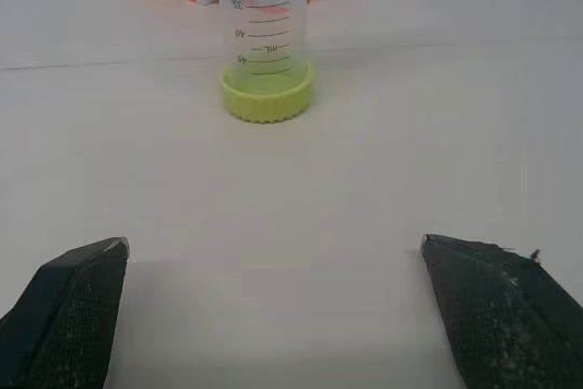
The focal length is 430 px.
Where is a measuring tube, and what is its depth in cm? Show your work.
Pixel: (265, 24)
Edge pixels: (224, 36), (304, 33)
Apparent span = sqrt((304 - 224)**2 + (36 - 33)**2) = 80 px
Real span ~ 3.0 cm
Depth = focal length * real span / apparent span = 430 * 3.0 / 80 = 16.1 cm
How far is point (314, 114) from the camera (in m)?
0.169
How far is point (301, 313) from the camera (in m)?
0.101
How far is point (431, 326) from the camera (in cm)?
9.6
